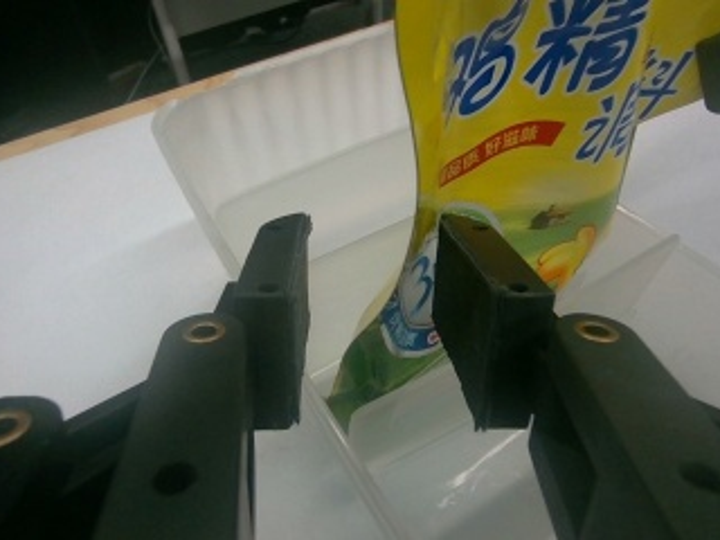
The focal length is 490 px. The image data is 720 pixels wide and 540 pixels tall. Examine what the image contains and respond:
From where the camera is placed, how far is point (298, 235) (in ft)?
0.34

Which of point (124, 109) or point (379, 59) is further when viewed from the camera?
point (124, 109)

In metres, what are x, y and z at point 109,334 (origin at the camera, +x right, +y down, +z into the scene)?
(-0.120, 0.031, 0.229)

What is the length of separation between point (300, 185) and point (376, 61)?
68mm

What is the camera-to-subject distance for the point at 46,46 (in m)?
1.42

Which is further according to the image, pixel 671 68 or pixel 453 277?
pixel 671 68

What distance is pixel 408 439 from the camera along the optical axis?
0.589 ft

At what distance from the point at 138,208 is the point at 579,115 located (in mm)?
262

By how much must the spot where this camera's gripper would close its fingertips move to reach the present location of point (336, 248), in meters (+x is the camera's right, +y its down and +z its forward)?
(-0.013, -0.007, 0.147)

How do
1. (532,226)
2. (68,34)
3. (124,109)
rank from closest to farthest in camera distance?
(532,226) < (124,109) < (68,34)

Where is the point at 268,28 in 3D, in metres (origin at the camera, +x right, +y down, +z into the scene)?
(-0.383, -1.015, 2.029)

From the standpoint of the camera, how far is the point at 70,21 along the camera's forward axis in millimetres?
1367

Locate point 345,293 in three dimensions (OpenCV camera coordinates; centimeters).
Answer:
(-0.7, 1.1, 23.6)

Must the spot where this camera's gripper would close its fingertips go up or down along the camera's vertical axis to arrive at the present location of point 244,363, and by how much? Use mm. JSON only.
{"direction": "down", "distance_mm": 18}

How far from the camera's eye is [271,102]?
0.703ft

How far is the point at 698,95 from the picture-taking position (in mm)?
137

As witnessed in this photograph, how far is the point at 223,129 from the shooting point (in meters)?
0.21

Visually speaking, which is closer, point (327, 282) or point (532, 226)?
point (532, 226)

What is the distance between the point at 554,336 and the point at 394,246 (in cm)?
18.4

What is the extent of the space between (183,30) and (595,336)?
5.754 ft

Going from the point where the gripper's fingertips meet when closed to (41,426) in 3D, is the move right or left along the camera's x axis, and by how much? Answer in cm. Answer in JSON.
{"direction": "left", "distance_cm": 4.0}

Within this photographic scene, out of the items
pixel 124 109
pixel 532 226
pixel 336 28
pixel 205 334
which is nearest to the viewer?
pixel 205 334

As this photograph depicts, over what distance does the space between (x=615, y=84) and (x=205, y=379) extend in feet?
0.33

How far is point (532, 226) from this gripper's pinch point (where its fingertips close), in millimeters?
47

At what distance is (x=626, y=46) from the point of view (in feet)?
0.32

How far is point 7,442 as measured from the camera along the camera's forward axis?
0.06 metres

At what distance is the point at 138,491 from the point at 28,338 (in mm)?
227
